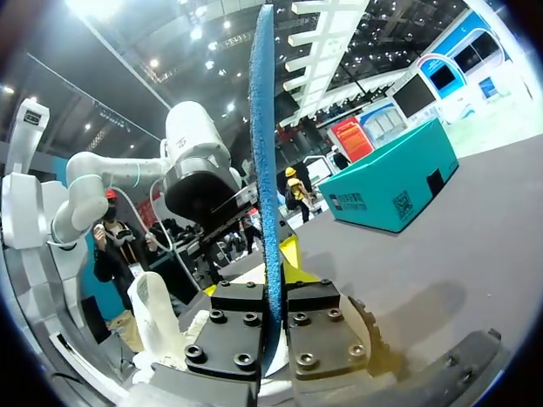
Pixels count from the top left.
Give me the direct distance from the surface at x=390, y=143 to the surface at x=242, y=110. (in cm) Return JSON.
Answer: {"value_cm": 710}
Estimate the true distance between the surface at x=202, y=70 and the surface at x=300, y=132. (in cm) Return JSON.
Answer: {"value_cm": 470}
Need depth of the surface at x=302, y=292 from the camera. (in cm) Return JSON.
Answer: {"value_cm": 8}
